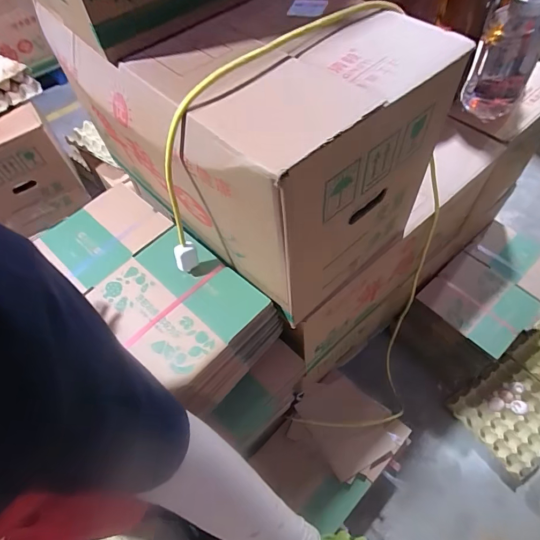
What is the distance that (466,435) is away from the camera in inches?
42.96

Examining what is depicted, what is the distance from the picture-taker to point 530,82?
0.931m

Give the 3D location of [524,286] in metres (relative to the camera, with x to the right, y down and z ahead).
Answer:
(0.759, 0.053, 1.069)

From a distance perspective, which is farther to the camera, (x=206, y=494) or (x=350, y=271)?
(x=350, y=271)

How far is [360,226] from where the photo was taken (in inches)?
21.01

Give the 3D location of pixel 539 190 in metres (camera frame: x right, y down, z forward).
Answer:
(1.302, -0.374, 1.788)

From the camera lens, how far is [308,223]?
434 mm

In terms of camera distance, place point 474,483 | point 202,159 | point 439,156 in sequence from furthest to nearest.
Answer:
point 474,483
point 439,156
point 202,159

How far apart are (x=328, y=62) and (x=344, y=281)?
1.037 ft

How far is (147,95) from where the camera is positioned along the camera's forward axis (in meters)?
0.466

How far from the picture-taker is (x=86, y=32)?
1.601 feet

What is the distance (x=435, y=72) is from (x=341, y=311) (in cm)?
41.8

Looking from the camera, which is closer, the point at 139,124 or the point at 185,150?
the point at 185,150

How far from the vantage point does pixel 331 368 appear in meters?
1.019

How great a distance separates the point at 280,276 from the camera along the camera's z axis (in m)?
0.513

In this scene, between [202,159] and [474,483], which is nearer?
[202,159]

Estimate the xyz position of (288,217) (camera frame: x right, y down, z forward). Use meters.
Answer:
(0.021, -0.055, 0.410)

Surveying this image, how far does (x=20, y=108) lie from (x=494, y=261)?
60.17 inches

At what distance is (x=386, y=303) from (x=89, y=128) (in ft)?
3.750

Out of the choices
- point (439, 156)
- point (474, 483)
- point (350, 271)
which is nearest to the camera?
point (350, 271)

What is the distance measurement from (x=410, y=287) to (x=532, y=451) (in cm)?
66.6

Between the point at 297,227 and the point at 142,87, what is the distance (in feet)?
0.821

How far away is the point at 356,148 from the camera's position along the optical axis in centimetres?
40.3
